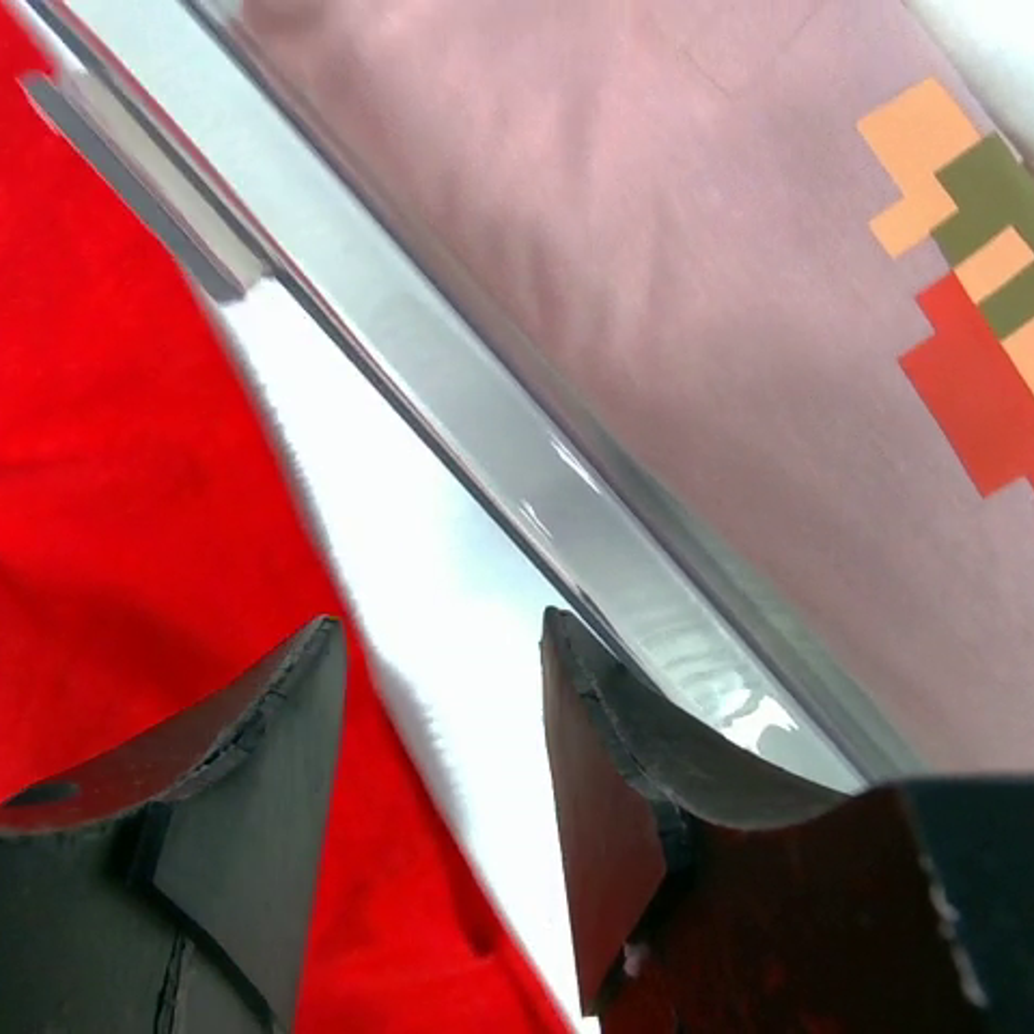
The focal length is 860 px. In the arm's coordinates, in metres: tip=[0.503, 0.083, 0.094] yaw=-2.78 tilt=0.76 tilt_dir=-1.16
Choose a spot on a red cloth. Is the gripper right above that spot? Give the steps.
Red cloth: at (44, 543)
Spot straight below the gripper: (462, 573)
Gap right in the image: about -0.103 m
Gap up in the image: about 0.009 m
Image right, in the arm's axes = (cos(yaw), sin(yaw)) = (cos(-2.78), sin(-2.78)) = (-0.935, -0.354)
Image up, in the arm's axes = (-sin(yaw), cos(yaw)) = (0.354, -0.935)
Move = gap right * image right + gap up * image up = -0.103 * (-0.935, -0.354) + 0.009 * (0.354, -0.935) = (0.099, 0.028) m
Goal = tip + move = (0.503, 0.083) + (0.099, 0.028) = (0.602, 0.111) m
Length of the move = sqrt(0.099^2 + 0.028^2) = 0.103 m
Lined up (within 0.02 m)? 0.103 >= 0.02, so no
